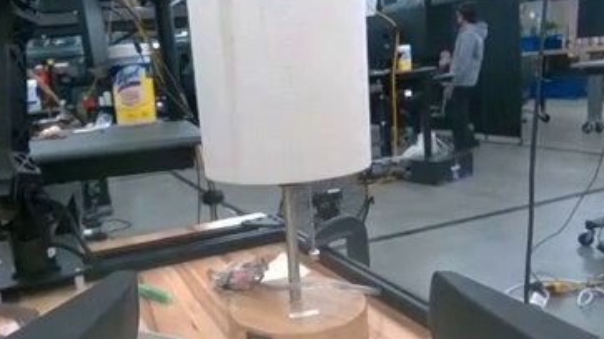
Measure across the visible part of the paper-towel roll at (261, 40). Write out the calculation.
Physical size ≈ 13.9 cm
Endpoints: (192, 44), (365, 36)
Apparent size = √((365 − 192)² + (44 − 36)²) = 173 px
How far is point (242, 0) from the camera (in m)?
0.40
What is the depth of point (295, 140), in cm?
42.1
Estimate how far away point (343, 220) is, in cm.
77.3
